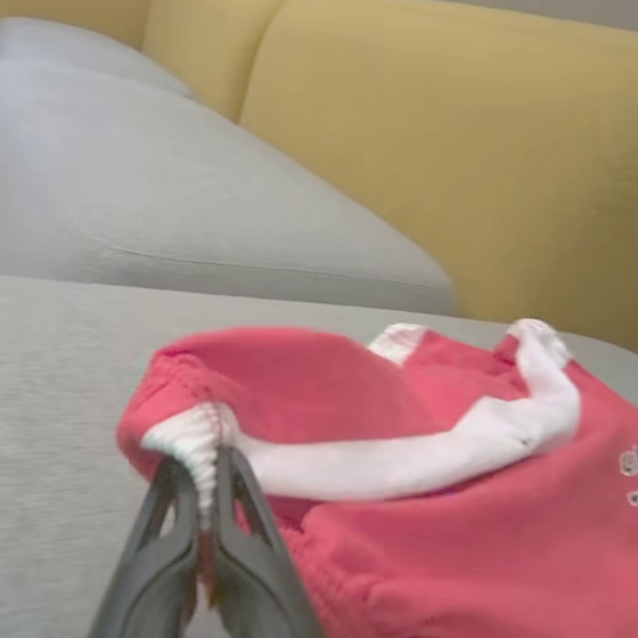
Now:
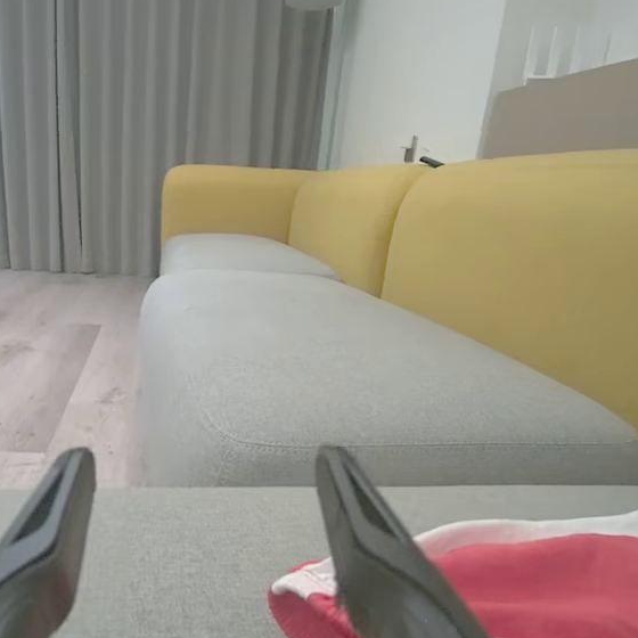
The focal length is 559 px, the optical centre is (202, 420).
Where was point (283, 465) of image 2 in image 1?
[153, 275]
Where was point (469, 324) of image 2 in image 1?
[321, 166]
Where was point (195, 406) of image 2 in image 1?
[57, 206]
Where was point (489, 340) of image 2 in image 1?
[337, 184]
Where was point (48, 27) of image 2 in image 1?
out of view
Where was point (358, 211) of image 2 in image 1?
[222, 25]
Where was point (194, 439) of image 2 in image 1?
[57, 242]
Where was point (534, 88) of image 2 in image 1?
out of view
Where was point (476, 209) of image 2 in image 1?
[344, 43]
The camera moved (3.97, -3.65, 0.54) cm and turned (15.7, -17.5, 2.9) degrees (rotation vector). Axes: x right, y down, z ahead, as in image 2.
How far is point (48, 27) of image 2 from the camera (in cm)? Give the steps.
Match in image 1: out of view, so can't triangulate
Estimated depth ≈ 304.9 cm
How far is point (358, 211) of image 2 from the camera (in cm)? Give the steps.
Match in image 1: (222, 25)
Lens distortion: too large to triangulate
Estimated depth ≈ 179.0 cm
